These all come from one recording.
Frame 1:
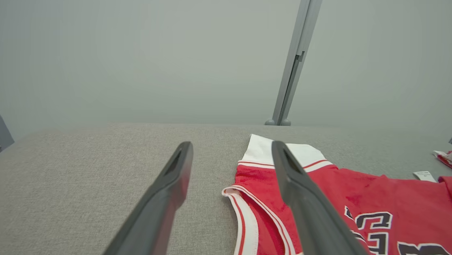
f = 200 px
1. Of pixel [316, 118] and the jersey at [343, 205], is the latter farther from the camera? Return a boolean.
False
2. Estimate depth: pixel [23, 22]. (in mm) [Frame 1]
Approximately 549 millimeters.
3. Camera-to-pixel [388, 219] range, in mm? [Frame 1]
226 millimeters from the camera.
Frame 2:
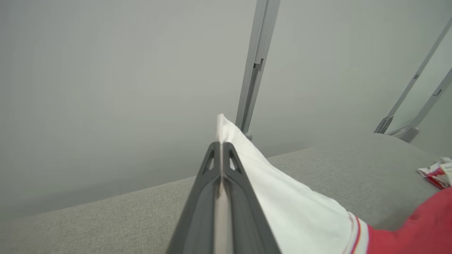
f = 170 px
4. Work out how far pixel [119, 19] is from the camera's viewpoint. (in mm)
It's roughly 272 millimeters from the lens.
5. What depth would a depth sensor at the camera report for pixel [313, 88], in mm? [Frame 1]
The depth is 756 millimeters.
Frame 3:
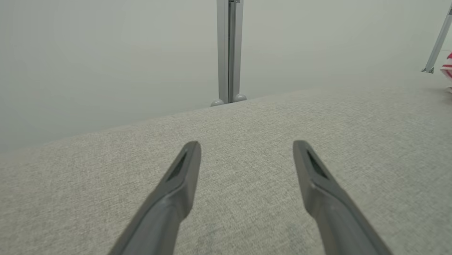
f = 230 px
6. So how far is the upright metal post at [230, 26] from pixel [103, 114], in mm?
About 356 millimeters, straight-line.
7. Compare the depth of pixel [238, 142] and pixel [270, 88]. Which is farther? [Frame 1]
I think pixel [270, 88].
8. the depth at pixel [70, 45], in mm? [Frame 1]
It's 595 millimeters away.
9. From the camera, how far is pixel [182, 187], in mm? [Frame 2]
I'd say 267 millimeters.
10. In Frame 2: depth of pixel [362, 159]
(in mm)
Roughly 412 millimeters.
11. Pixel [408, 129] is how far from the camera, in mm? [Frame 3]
Roughly 233 millimeters.
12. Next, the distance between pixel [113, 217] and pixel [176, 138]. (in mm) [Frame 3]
roughly 99 millimeters
